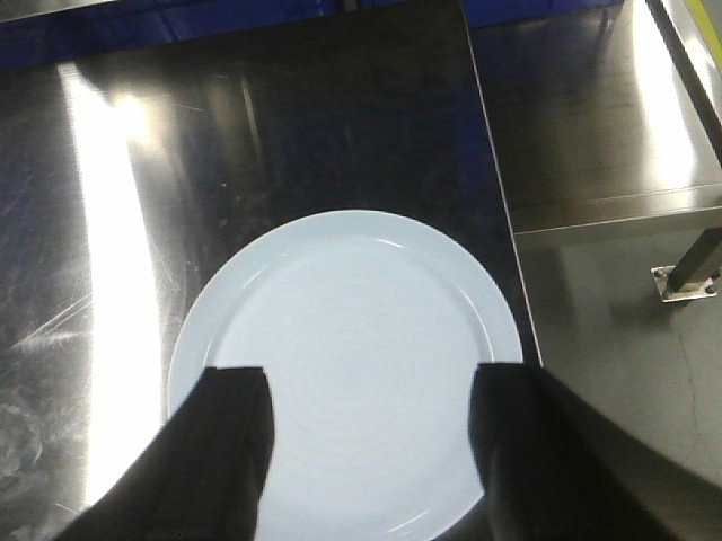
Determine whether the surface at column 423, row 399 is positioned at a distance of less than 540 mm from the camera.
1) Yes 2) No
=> 1
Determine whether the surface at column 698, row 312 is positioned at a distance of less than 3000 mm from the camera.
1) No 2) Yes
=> 2
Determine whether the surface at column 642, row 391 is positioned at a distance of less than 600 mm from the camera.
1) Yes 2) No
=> 2
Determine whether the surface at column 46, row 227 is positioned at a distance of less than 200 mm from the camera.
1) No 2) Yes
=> 1
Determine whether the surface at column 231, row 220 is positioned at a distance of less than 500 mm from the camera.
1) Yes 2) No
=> 1
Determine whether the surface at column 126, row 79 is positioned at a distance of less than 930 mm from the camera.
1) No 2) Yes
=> 2
